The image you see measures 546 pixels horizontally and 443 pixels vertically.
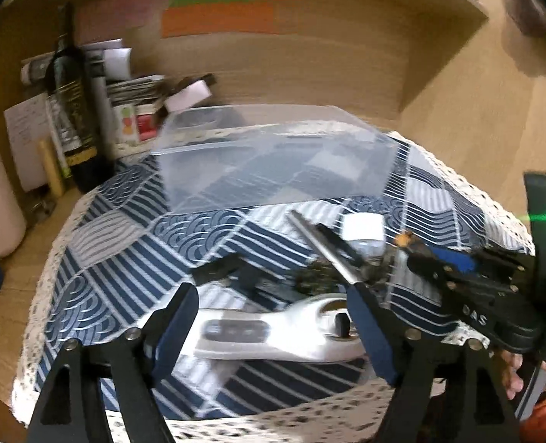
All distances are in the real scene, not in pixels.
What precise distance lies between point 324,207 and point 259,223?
0.07m

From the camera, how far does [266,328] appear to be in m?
0.12

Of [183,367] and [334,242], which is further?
[334,242]

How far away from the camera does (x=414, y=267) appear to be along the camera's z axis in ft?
0.60

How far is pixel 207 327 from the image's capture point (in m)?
0.12

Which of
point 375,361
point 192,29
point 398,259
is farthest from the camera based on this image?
point 192,29

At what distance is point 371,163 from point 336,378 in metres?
0.22

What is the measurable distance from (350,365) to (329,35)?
51.1 cm

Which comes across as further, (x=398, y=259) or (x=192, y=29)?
(x=192, y=29)

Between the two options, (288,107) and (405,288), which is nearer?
(405,288)

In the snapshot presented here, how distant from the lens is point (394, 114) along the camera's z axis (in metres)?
0.48

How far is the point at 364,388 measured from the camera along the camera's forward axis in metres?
0.11

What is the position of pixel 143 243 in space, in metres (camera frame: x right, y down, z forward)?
(-0.120, 0.020, 0.196)

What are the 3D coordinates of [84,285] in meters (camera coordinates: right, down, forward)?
(-0.153, 0.051, 0.142)

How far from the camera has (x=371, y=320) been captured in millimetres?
81

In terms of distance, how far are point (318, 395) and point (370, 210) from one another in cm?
20.5

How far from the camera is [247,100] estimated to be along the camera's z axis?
417 millimetres

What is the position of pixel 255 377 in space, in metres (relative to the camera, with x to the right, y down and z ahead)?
(-0.010, 0.093, 0.119)

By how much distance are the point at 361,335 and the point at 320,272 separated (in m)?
0.08

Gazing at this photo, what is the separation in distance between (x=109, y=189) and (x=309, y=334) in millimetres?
294

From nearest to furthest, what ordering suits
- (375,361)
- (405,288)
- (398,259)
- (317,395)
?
(375,361) < (317,395) < (405,288) < (398,259)

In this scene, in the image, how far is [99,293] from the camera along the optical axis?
143 mm

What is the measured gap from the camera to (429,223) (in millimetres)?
247
